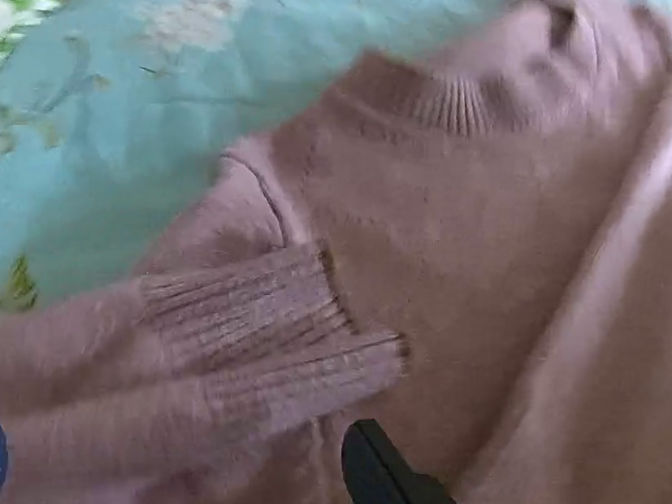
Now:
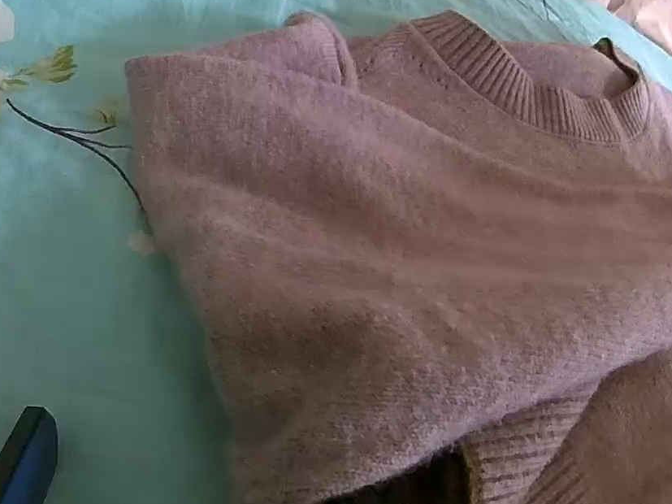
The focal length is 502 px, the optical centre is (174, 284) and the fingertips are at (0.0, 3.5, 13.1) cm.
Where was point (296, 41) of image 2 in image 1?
[220, 205]
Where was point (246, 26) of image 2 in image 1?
[176, 161]
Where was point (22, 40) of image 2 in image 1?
out of view
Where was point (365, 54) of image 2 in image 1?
[302, 143]
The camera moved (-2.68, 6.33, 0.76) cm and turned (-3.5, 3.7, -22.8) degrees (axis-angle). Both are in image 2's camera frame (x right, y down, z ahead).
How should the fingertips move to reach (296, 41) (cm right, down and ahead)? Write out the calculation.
Match in image 1: (220, 205)
Lens distortion: too large to triangulate
Depth ≈ 18.0 cm
Right of the camera ≈ 4.9 cm
Down from the camera ≈ -9.8 cm
From the fingertips = (right, down, depth) − fingertips = (4.9, -9.8, 18.0) − (0.0, 3.5, 13.1) = (4.9, -13.3, 4.9) cm
Would the fingertips close on that exact spot? no
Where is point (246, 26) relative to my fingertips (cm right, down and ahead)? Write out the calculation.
Match in image 1: (176, 161)
Lens distortion: too large to triangulate
Depth ≈ 24.5 cm
Right of the camera ≈ 3.9 cm
Down from the camera ≈ -14.0 cm
From the fingertips = (right, down, depth) − fingertips = (3.9, -14.0, 24.5) − (0.0, 3.5, 13.1) = (3.9, -17.5, 11.4) cm
Would the fingertips close on that exact spot? no
